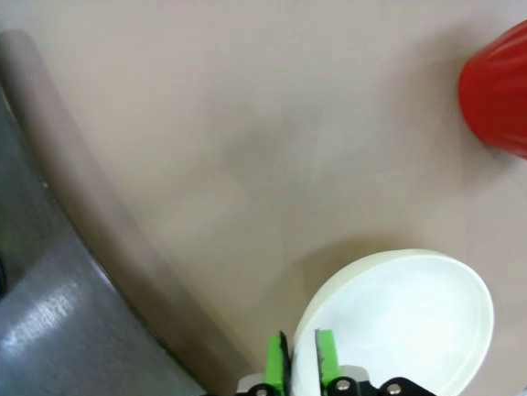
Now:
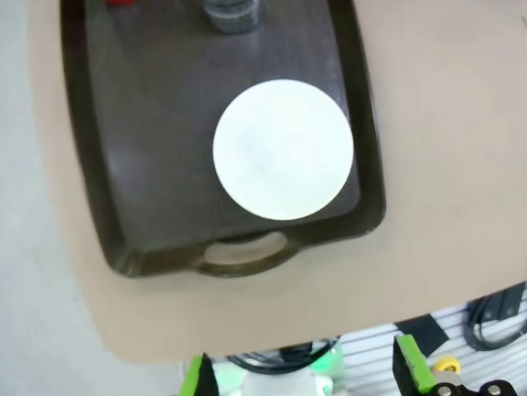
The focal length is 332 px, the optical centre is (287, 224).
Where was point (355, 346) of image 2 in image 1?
out of view
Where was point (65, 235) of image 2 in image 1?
out of view
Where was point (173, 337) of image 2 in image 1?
out of view
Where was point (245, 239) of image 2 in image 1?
out of view
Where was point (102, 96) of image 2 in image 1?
out of view
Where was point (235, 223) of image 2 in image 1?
out of view
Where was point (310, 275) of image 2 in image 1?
out of view
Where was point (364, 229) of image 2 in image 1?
out of view
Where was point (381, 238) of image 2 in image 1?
out of view
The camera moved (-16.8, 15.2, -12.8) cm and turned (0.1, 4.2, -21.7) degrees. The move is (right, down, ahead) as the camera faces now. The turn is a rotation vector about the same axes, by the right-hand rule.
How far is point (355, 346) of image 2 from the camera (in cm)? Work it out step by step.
In image 1: out of view, so can't triangulate
Depth by eye ≈ 55.5 cm
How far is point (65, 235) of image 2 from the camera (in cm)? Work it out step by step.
In image 1: out of view, so can't triangulate
Depth by eye ≈ 32.0 cm
